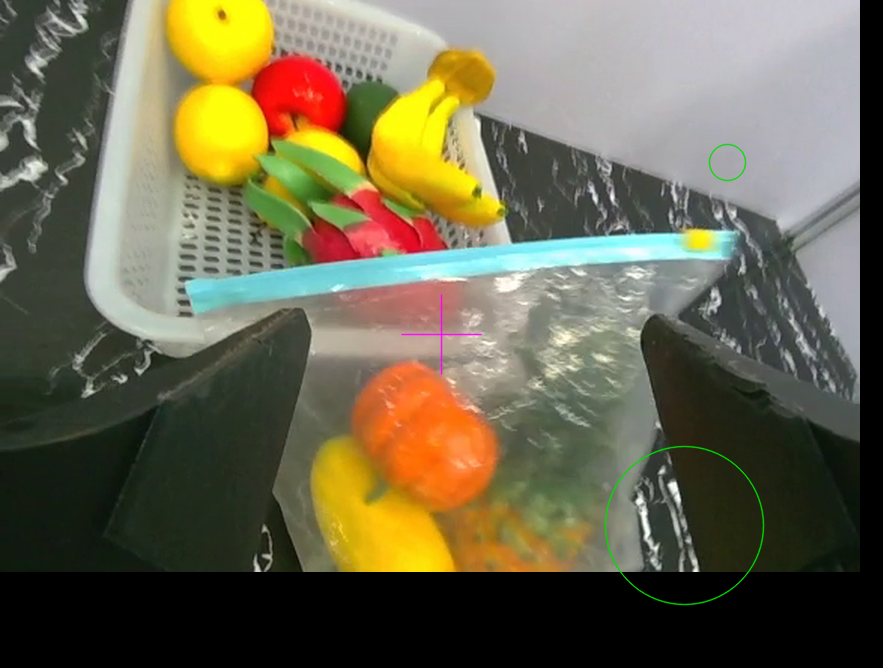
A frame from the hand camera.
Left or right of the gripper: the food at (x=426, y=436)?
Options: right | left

left

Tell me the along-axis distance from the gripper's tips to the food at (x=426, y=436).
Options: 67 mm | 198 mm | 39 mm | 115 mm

39 mm

